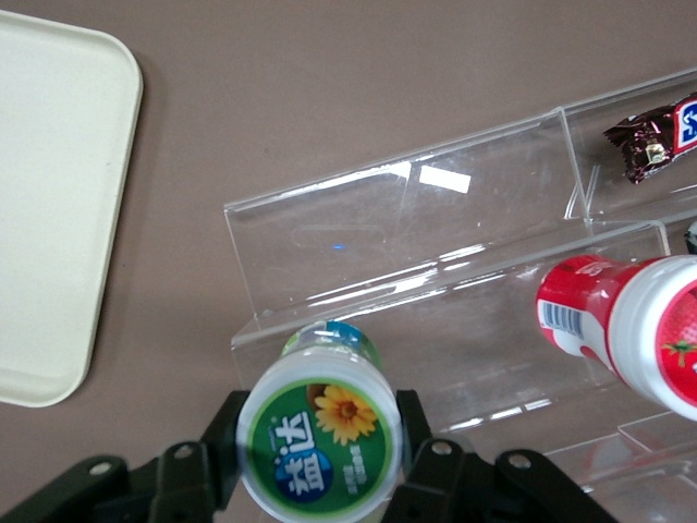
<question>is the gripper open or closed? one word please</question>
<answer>open</answer>
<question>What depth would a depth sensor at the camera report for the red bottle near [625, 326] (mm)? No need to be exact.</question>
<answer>It's about 144 millimetres away.</answer>
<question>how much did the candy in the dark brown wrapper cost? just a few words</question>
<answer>can't tell from the photo</answer>
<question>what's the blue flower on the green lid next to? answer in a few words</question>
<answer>the flower is yellow, next to white lettering</answer>
